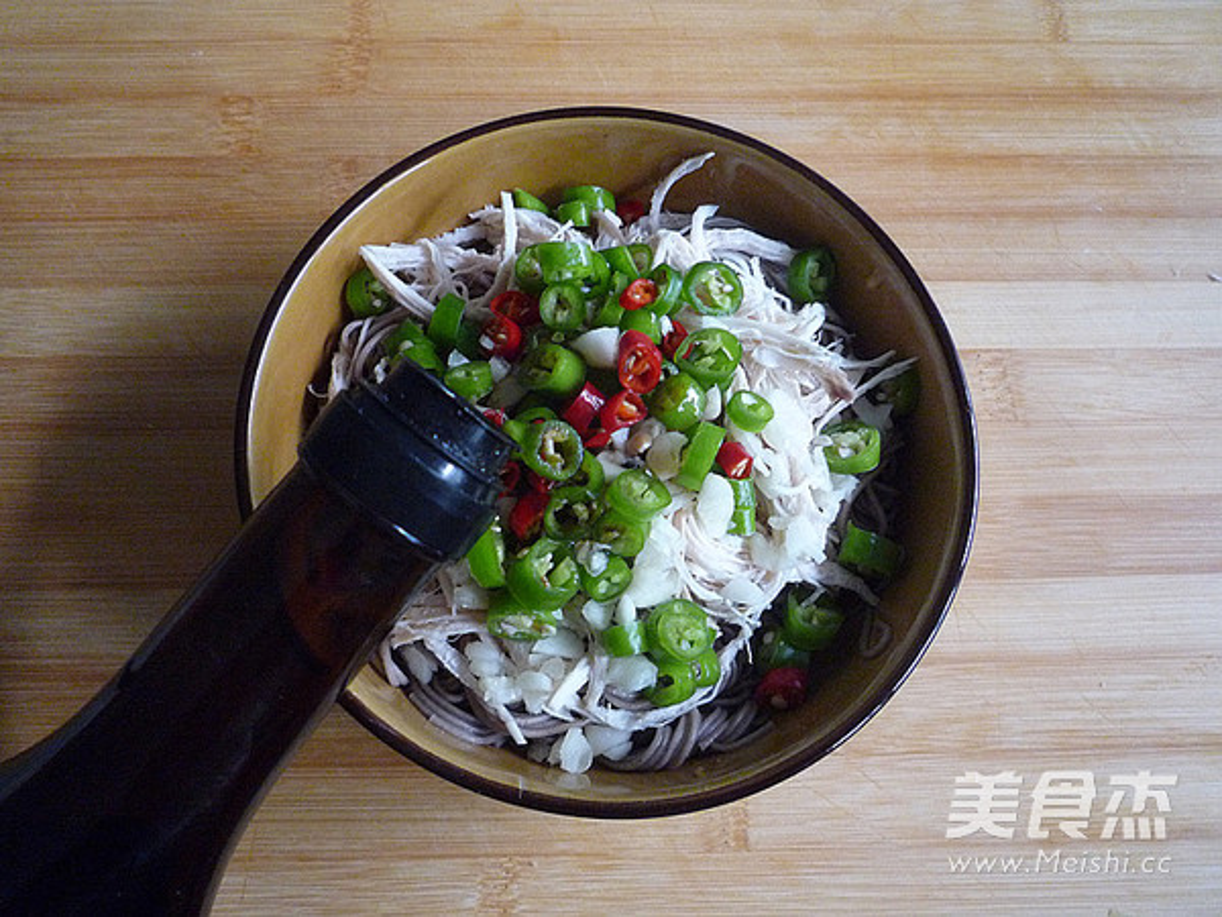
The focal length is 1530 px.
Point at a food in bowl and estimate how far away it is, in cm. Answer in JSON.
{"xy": [638, 473], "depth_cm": 35.0}
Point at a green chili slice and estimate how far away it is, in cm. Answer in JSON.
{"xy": [542, 575], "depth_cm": 34.3}
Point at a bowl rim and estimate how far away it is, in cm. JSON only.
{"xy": [925, 626], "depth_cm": 34.5}
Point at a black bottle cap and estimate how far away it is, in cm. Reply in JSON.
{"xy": [412, 459], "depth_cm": 29.1}
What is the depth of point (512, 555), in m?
0.351
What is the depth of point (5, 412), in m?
0.403
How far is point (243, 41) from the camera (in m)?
0.429
